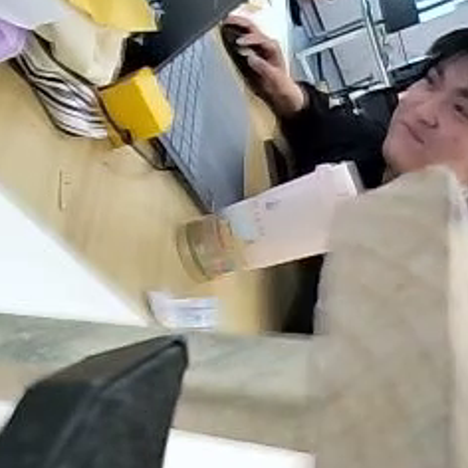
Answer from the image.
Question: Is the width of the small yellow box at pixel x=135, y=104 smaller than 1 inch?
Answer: No

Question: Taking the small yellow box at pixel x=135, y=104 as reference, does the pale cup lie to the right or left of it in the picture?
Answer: right

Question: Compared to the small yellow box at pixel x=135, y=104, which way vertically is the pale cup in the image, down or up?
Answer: down

